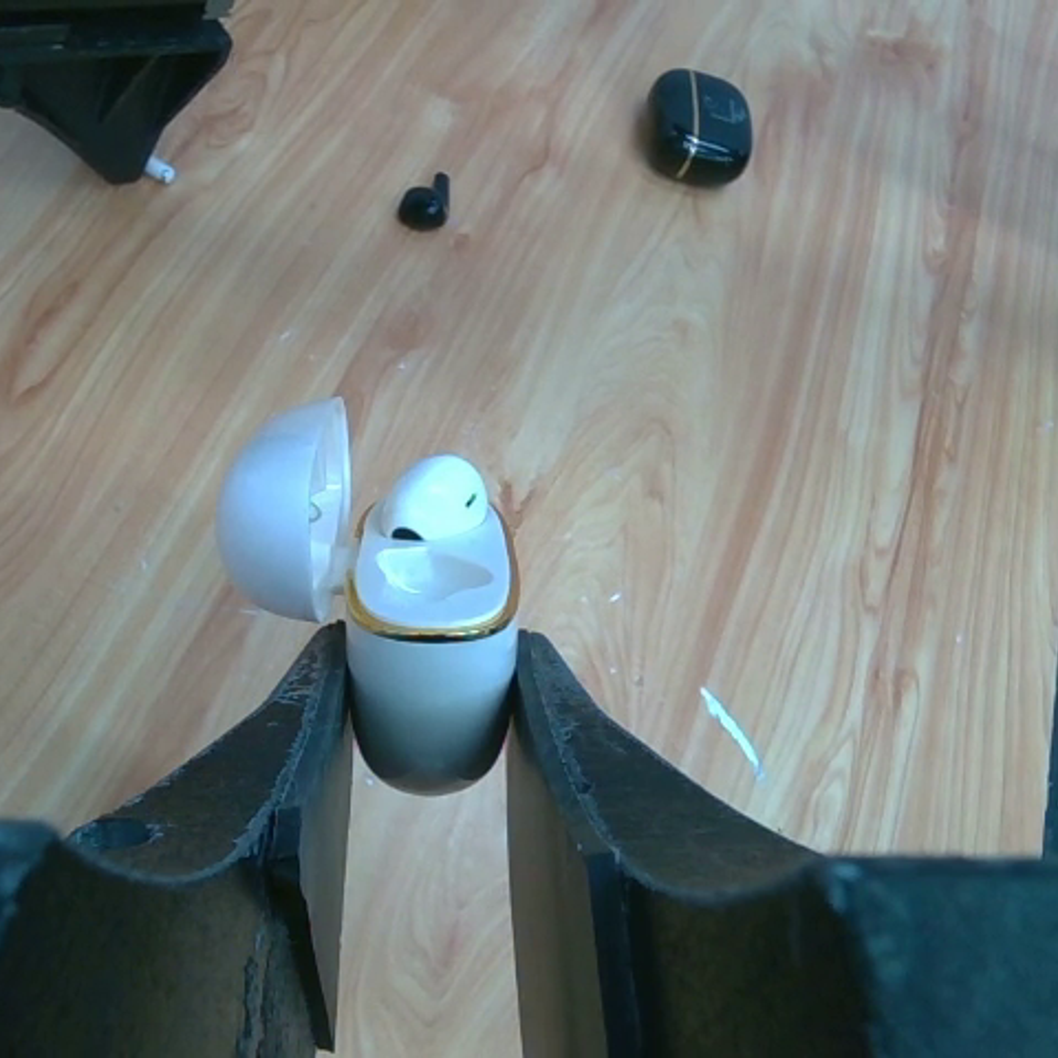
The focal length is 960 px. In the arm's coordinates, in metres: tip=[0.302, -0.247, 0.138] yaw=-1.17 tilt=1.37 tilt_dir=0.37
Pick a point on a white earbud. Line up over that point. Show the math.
White earbud: at (437, 501)
Spot straight below the gripper: (435, 649)
Offset right in the image ≈ -0.003 m
Offset up in the image ≈ 0.015 m
Image right, in the arm's axes = (cos(yaw), sin(yaw)) = (cos(-1.17), sin(-1.17)) = (0.390, -0.921)
Image up, in the arm's axes = (-sin(yaw), cos(yaw)) = (0.921, 0.390)
Move = offset right * image right + offset up * image up = -0.003 * (0.390, -0.921) + 0.015 * (0.921, 0.390) = (0.013, 0.009) m
New position = tip + move = (0.302, -0.247) + (0.013, 0.009) = (0.315, -0.238) m
Distance to move = sqrt(0.013^2 + 0.009^2) = 0.016 m
Lined up before the move (within 0.02 m)? 0.016 < 0.02, so yes
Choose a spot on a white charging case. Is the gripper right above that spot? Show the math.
White charging case: at (430, 589)
Spot straight below the gripper: (435, 649)
Offset right in the image ≈ -0.006 m
Offset up in the image ≈ -0.005 m (measured parallel to the ground, though from here the point appears above the landing spot)
Image right, in the arm's axes = (cos(yaw), sin(yaw)) = (cos(-1.17), sin(-1.17)) = (0.390, -0.921)
Image up, in the arm's axes = (-sin(yaw), cos(yaw)) = (0.921, 0.390)
Move = offset right * image right + offset up * image up = -0.006 * (0.390, -0.921) + (-0.005) * (0.921, 0.390) = (-0.007, 0.004) m
New position = tip + move = (0.302, -0.247) + (-0.007, 0.004) = (0.295, -0.243) m
Distance to move = sqrt((-0.007)^2 + 0.004^2) = 0.008 m
Lined up (within 0.02 m)? 0.008 < 0.02, so yes
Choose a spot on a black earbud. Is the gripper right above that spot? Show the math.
Black earbud: at (424, 203)
Spot straight below the gripper: (435, 649)
Offset right in the image ≈ 0.012 m
Offset up in the image ≈ 0.216 m
Image right, in the arm's axes = (cos(yaw), sin(yaw)) = (cos(-1.17), sin(-1.17)) = (0.390, -0.921)
Image up, in the arm's axes = (-sin(yaw), cos(yaw)) = (0.921, 0.390)
Move = offset right * image right + offset up * image up = 0.012 * (0.390, -0.921) + 0.216 * (0.921, 0.390) = (0.204, 0.073) m
New position = tip + move = (0.302, -0.247) + (0.204, 0.073) = (0.506, -0.174) m
Distance to move = sqrt(0.204^2 + 0.073^2) = 0.217 m
Lined up (within 0.02 m)? 0.217 >= 0.02, so no
